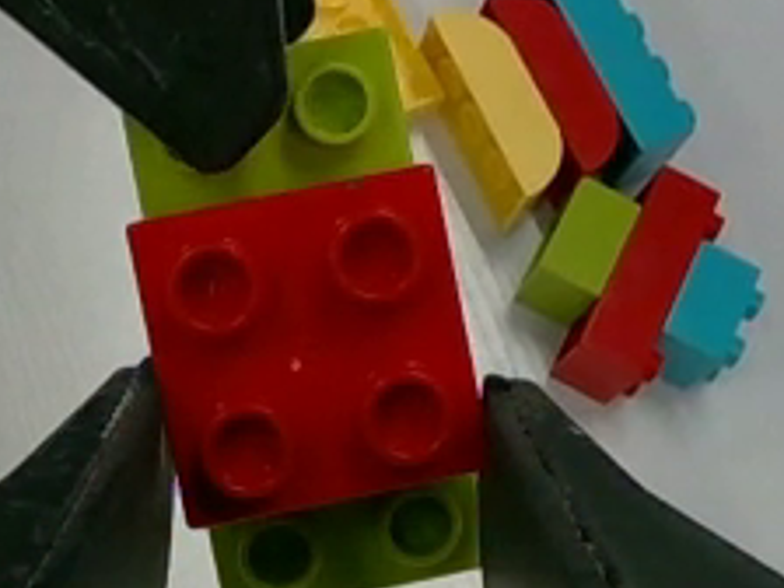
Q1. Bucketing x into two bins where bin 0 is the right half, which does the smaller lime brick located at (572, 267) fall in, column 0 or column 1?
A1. column 0

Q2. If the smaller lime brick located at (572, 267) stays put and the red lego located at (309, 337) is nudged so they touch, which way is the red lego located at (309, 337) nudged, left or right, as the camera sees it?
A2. right

